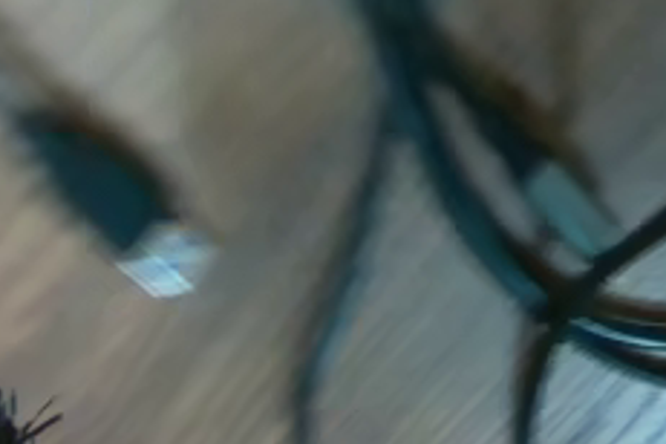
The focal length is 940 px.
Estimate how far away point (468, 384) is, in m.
0.21
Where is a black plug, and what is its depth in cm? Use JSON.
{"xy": [105, 185], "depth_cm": 19.8}
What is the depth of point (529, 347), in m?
0.21
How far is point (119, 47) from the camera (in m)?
0.19
